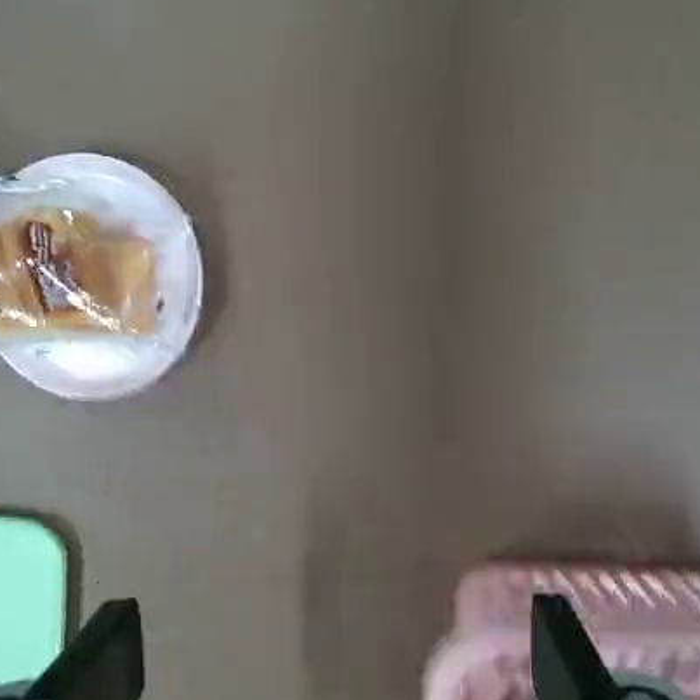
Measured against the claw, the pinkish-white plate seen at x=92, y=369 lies left.
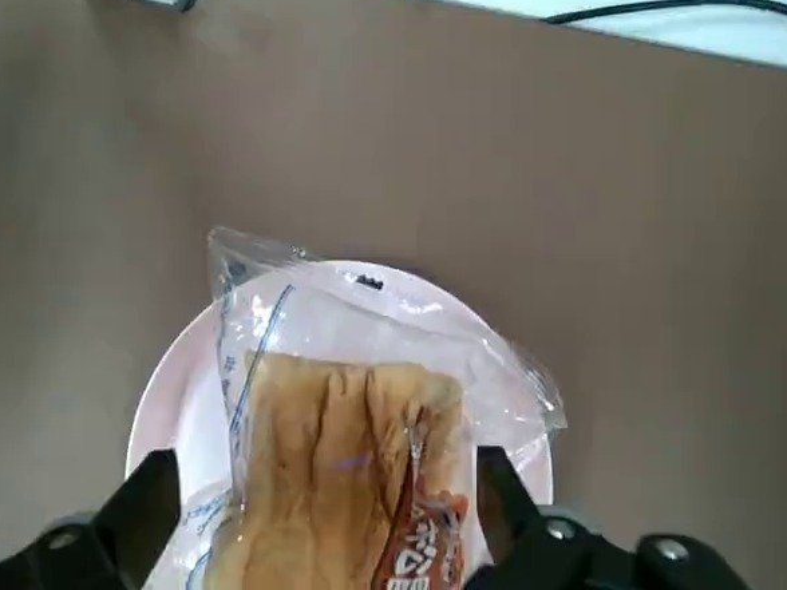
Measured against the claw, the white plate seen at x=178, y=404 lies left.
